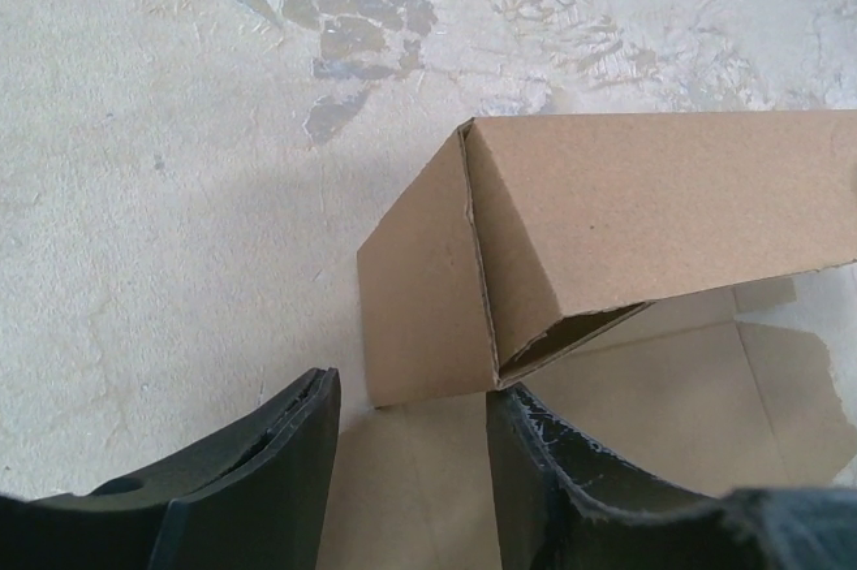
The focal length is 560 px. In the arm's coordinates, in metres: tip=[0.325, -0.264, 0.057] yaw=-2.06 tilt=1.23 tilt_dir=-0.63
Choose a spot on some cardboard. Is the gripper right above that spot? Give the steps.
Cardboard: at (571, 219)
Spot straight below the gripper: (410, 380)
Offset right in the image ≈ 0.013 m
Offset up in the image ≈ 0.022 m
Image right, in the arm's axes = (cos(yaw), sin(yaw)) = (cos(-2.06), sin(-2.06)) = (-0.470, -0.883)
Image up, in the arm's axes = (-sin(yaw), cos(yaw)) = (0.883, -0.470)
Move = offset right × image right + offset up × image up = 0.013 × (-0.470, -0.883) + 0.022 × (0.883, -0.470) = (0.013, -0.022) m
New position = tip + move = (0.325, -0.264) + (0.013, -0.022) = (0.338, -0.286) m
Distance to move = √(0.013² + (-0.022)²) = 0.026 m
Lined up (within 0.02 m)? 0.026 ≥ 0.02, so no
